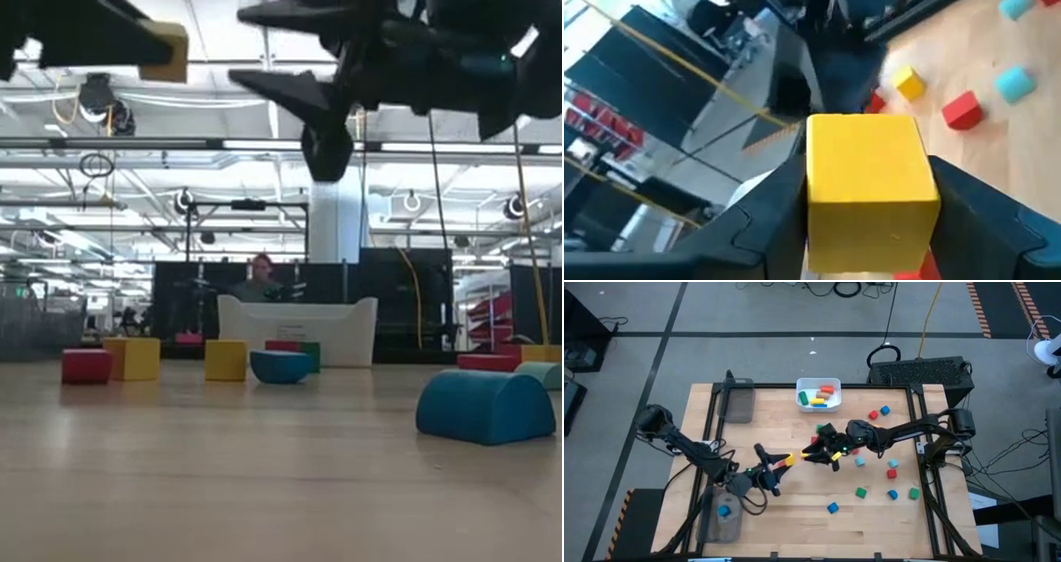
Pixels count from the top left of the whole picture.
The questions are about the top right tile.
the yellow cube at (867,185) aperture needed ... 3.0 centimetres.
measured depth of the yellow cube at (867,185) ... 8.8 centimetres.
